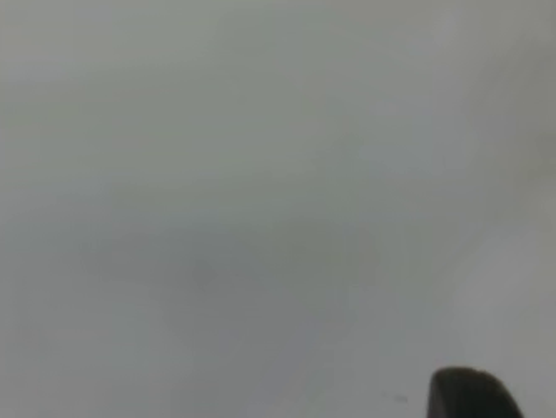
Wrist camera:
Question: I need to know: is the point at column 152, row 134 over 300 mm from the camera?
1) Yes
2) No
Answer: 1) Yes

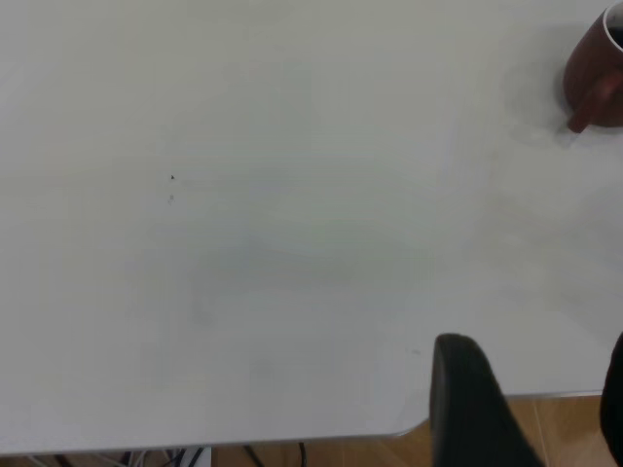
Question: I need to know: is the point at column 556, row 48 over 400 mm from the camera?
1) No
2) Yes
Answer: 2) Yes

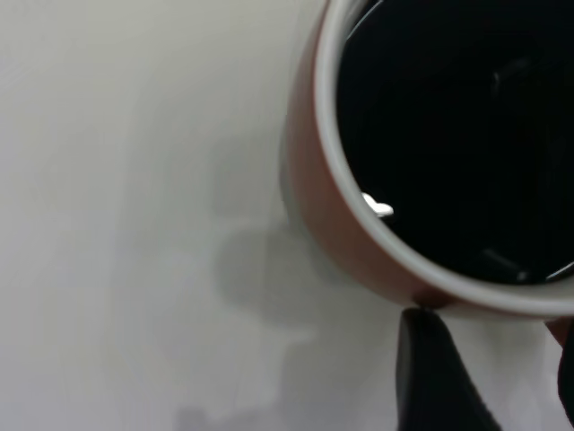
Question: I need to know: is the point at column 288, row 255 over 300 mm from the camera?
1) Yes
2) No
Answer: 2) No

